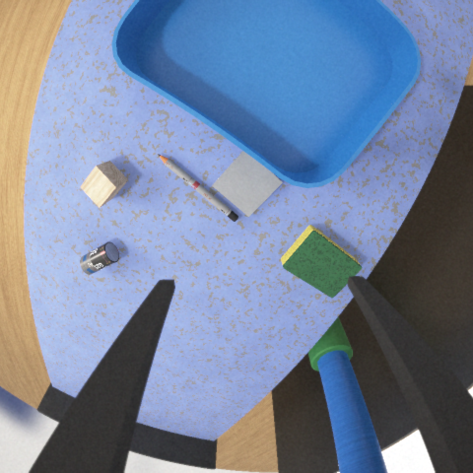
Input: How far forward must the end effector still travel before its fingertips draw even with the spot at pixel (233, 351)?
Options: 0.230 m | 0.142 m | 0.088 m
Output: 0.230 m
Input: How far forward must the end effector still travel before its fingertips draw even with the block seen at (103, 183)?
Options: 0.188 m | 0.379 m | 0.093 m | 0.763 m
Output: 0.188 m
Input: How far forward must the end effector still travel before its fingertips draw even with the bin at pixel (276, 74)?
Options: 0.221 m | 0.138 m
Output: 0.221 m
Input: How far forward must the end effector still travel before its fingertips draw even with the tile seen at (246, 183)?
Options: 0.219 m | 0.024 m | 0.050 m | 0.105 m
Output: 0.219 m
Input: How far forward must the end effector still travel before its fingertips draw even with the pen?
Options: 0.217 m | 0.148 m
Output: 0.217 m
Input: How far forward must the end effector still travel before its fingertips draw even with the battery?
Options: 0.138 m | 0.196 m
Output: 0.196 m
